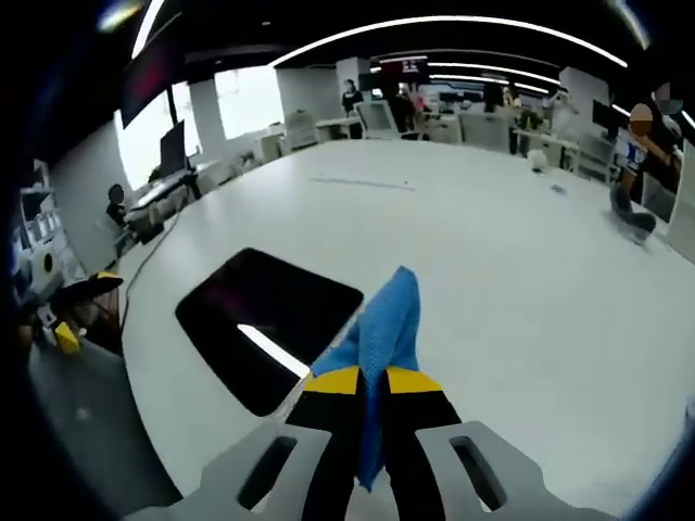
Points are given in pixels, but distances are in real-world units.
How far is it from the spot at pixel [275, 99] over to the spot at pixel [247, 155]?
From the spot at pixel [275, 99] to the spot at pixel [247, 155] it is 1.58 m.
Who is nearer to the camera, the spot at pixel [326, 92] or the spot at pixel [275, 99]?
Of the spot at pixel [326, 92] and the spot at pixel [275, 99], the shallower in depth is the spot at pixel [275, 99].
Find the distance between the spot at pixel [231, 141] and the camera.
The range from the camera to the spot at pixel [231, 141] is 3.71 m.
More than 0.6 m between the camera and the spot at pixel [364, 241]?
No
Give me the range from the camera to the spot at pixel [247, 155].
The spot at pixel [247, 155] appears at a camera distance of 4.09 m.
